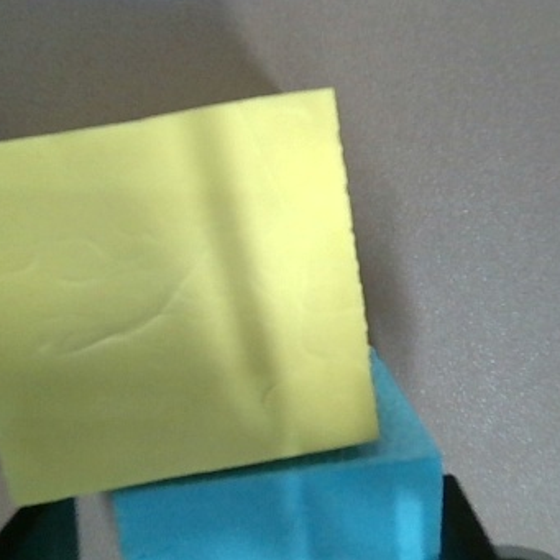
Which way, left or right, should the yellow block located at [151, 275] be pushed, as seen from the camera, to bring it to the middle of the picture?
Right.
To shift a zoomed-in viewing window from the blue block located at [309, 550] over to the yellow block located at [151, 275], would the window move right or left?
Left.
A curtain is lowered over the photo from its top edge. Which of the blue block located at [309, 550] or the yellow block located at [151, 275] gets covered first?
The yellow block.
